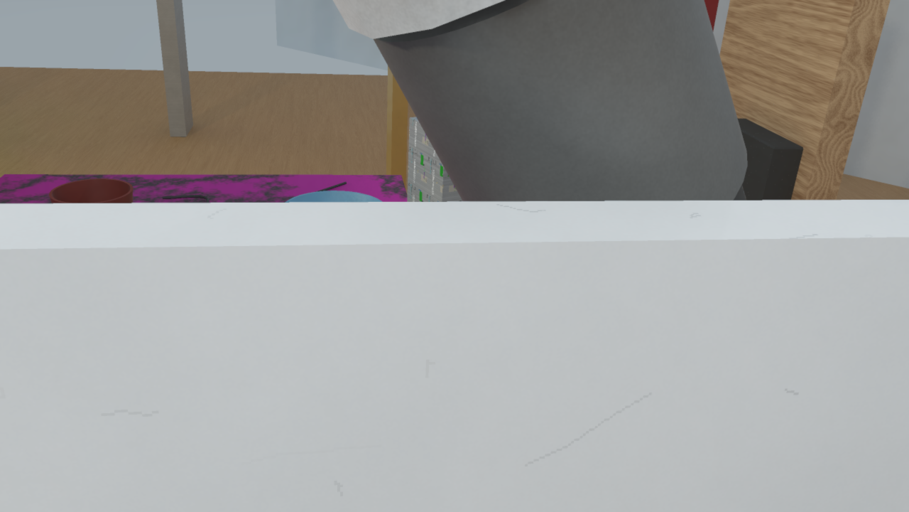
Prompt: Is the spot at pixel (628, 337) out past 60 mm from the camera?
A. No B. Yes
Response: B.

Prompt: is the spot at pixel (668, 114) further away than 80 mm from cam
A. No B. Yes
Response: B.

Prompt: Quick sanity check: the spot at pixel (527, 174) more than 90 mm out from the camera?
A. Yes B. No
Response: A.

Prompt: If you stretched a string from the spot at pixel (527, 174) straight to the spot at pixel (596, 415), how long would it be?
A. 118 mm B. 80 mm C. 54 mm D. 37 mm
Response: C.

